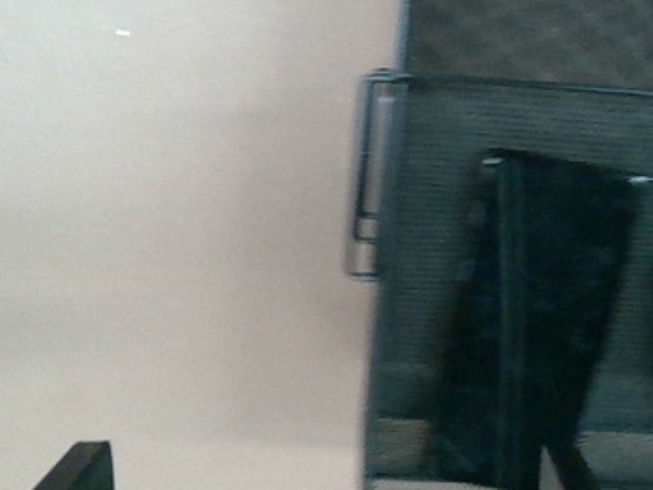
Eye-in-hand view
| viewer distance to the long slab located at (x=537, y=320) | 0.32 m |
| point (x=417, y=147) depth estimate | 0.32 m |
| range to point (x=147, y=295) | 0.47 m |
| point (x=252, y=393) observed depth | 0.49 m |
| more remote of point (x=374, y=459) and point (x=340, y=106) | point (x=340, y=106) |
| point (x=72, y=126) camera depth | 0.45 m |
